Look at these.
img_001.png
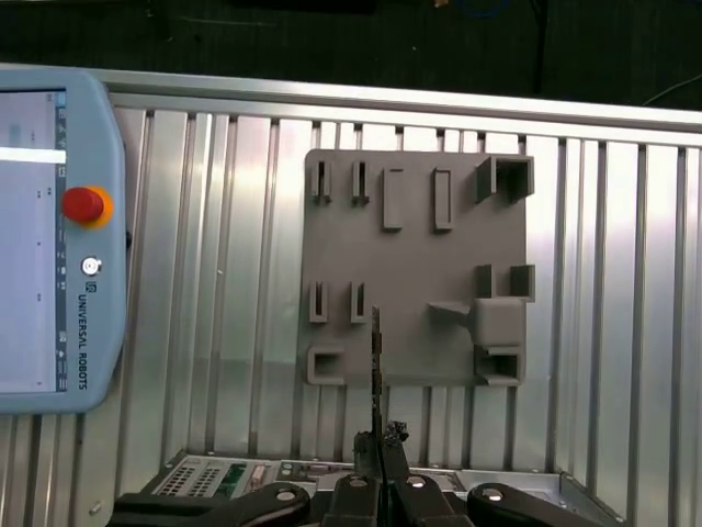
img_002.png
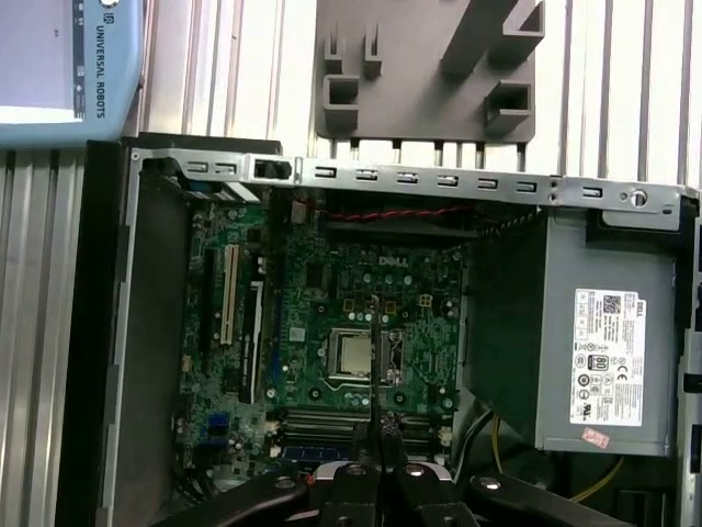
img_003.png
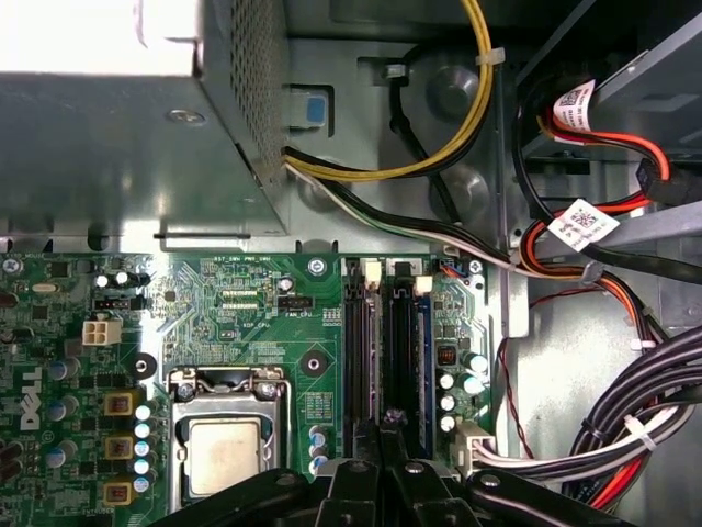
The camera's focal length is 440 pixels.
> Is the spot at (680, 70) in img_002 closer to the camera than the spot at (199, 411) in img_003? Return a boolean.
false
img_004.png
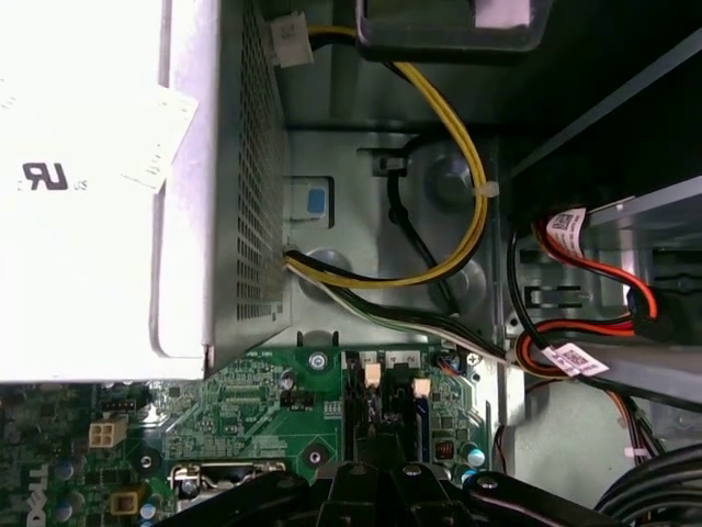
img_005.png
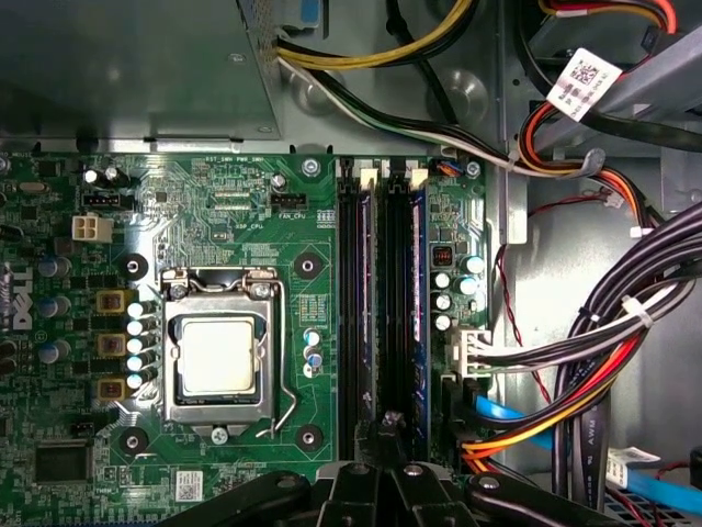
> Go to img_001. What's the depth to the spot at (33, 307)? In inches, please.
14 in
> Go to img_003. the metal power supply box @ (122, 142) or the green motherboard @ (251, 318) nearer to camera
the metal power supply box
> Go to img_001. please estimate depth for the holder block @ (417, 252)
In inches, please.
16 in
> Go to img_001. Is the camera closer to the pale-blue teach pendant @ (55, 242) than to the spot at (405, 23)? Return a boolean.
true
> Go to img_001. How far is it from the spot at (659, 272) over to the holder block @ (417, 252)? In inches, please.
9 in
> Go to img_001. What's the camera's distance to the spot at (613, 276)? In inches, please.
16 in
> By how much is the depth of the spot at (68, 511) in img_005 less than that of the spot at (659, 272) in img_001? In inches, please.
9 in
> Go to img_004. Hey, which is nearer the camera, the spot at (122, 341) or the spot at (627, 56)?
the spot at (122, 341)
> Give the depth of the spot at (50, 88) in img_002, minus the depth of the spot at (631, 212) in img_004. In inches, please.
9 in
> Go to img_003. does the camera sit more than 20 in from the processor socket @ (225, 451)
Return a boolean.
false
